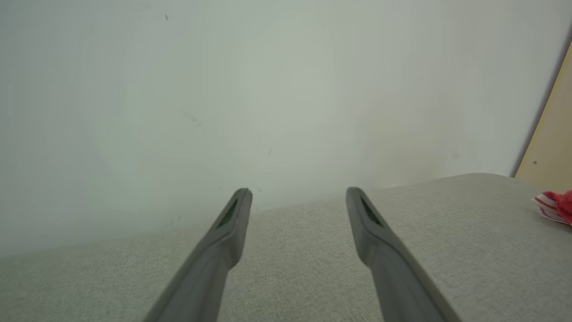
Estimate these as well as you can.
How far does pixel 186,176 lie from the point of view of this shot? 48.1 cm
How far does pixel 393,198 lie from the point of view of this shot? 35.0 cm
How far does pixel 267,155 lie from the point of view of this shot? 53.9 cm
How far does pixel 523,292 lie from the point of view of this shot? 18.0 cm
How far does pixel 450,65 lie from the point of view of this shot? 67.8 cm
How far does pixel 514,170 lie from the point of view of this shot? 107.0 cm
